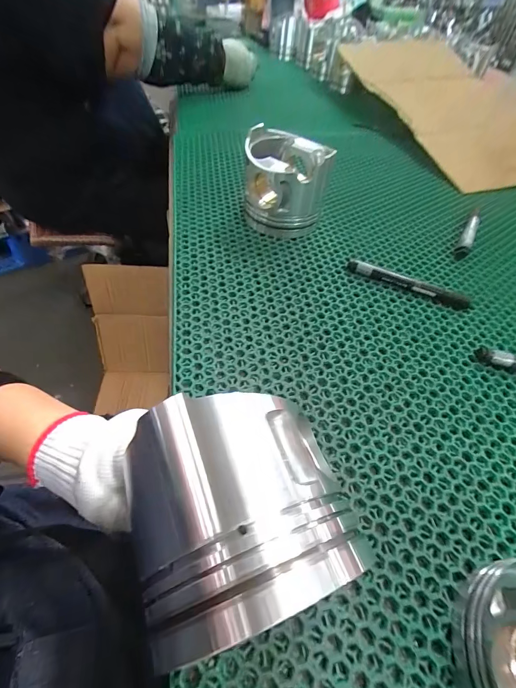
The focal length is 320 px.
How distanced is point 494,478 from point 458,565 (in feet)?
0.258

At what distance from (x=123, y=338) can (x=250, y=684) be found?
92.7cm

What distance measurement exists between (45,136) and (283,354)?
947 millimetres

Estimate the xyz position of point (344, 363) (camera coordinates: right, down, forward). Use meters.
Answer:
(0.085, 0.019, 0.314)

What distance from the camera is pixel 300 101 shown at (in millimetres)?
885

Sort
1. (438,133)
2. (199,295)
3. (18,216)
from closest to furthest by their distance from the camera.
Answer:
(199,295) < (438,133) < (18,216)

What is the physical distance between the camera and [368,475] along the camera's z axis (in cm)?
25.3

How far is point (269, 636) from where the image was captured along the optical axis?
193mm

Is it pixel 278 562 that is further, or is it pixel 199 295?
pixel 199 295

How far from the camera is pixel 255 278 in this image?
377mm

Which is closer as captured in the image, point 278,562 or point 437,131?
point 278,562

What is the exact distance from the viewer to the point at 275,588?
116 millimetres

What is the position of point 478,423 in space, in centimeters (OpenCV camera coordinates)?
(19.7, 7.1, 28.6)

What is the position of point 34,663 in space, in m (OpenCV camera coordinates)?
(-0.155, 0.222, 0.222)

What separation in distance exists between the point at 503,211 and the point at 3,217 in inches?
54.02

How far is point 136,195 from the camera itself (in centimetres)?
98.2

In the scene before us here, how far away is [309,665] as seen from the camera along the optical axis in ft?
0.614

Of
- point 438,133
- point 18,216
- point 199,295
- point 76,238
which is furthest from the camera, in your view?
point 18,216

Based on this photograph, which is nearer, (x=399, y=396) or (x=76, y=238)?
(x=399, y=396)

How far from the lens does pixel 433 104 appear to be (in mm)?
632

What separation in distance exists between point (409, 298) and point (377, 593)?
289 millimetres

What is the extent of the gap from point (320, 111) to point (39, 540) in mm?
1154

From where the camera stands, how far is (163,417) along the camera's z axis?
0.167 m
